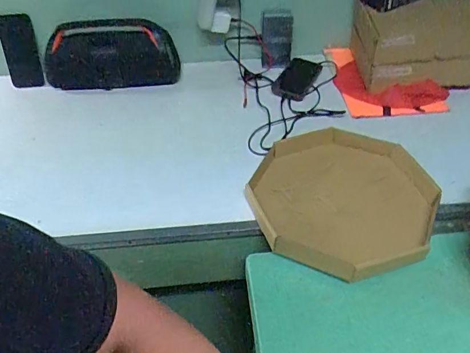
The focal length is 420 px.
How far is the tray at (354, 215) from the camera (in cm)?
72.8
